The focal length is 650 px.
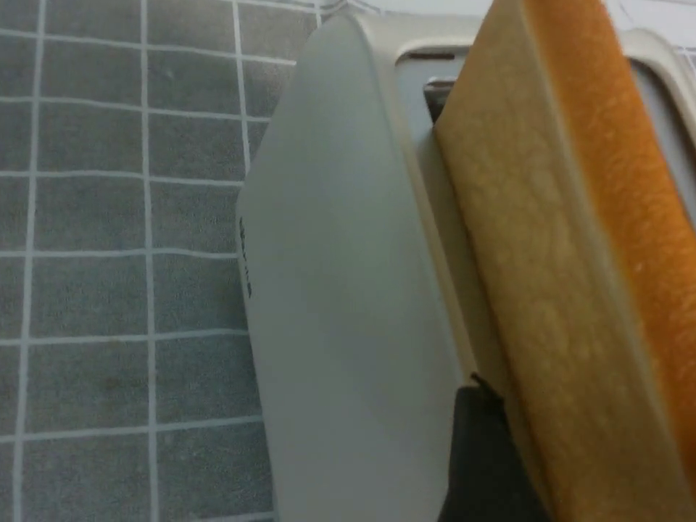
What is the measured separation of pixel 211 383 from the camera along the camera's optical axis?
0.939 ft

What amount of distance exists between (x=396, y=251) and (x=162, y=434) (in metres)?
0.165

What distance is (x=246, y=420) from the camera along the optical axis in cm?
28.4

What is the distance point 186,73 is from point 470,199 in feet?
0.805

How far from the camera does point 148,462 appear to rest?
266 millimetres

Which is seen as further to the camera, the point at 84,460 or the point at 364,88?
the point at 84,460

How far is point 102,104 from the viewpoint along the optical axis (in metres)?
0.323

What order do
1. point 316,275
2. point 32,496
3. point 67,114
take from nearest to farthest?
point 316,275, point 32,496, point 67,114

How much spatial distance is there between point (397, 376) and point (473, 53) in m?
0.074

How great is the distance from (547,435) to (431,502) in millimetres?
33

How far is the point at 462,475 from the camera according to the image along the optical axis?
84 mm

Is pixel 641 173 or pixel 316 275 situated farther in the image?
pixel 316 275

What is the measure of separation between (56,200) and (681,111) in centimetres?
25.3

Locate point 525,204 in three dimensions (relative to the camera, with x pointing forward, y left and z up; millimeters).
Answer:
(123, -33, 11)

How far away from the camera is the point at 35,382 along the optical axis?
0.265 m

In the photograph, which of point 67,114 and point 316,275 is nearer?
point 316,275

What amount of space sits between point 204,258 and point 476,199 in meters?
0.191

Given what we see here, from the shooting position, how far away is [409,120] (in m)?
0.160

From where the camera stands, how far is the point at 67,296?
0.282 meters

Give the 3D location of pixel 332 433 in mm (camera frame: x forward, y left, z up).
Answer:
(194, 5, -52)

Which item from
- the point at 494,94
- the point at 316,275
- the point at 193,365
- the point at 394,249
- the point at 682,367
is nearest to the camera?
the point at 682,367

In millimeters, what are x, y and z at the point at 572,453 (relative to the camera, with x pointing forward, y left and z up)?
(116, -40, -34)

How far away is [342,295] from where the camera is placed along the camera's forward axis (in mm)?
182
